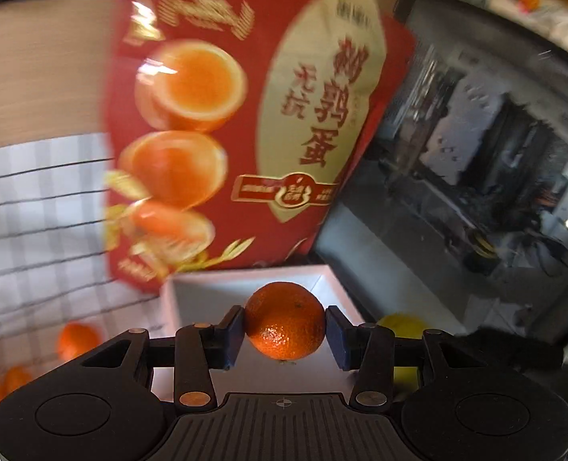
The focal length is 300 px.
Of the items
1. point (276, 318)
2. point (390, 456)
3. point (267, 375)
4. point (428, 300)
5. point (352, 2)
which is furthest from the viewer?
point (428, 300)

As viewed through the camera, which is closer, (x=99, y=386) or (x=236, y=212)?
(x=99, y=386)

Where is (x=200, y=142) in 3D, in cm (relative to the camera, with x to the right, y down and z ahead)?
(-6.8, -7.2, 23.1)

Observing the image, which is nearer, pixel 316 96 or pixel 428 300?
pixel 316 96

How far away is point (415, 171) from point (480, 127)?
0.111m

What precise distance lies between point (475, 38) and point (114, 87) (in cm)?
35.8

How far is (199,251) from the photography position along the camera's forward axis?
0.295 metres

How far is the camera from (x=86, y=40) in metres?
0.189

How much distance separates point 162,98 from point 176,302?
20.0 cm

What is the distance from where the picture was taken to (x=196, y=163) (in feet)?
0.792

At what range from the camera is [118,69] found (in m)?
0.178

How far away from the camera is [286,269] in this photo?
0.352 meters

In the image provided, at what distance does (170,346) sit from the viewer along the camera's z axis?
0.286 feet

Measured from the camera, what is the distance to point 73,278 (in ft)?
0.901

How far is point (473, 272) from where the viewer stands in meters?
0.307

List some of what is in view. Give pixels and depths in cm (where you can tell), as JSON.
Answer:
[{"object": "small orange mandarin", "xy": [286, 316], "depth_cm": 12.9}, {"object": "open white box", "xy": [210, 296], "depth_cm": 31.7}, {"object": "yellow-green fruit", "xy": [400, 322]}]

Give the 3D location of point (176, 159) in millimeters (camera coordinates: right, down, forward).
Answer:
(-90, -59, 235)

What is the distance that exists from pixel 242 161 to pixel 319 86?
96 millimetres
